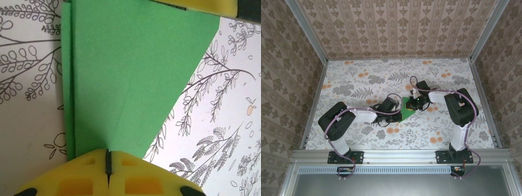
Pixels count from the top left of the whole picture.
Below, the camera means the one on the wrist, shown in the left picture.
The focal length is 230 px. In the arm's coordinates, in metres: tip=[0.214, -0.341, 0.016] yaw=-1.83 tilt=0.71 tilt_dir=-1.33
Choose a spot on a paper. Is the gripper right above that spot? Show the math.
Paper: at (130, 54)
Where the gripper would land: (104, 159)
Offset right in the picture ≈ 0.013 m
Offset up in the picture ≈ 0.044 m
Picture right, in the arm's axes = (cos(yaw), sin(yaw)) = (cos(-1.83), sin(-1.83)) = (-0.256, -0.967)
Picture up, in the arm's axes = (-sin(yaw), cos(yaw)) = (0.967, -0.256)
Move = offset right * picture right + offset up * picture up = 0.013 * (-0.256, -0.967) + 0.044 * (0.967, -0.256) = (0.039, -0.024) m
New position = tip + move = (0.214, -0.341) + (0.039, -0.024) = (0.253, -0.365) m
Length of the move = sqrt(0.039^2 + (-0.024)^2) = 0.046 m
Lined up (within 0.02 m)? 0.046 >= 0.02, so no
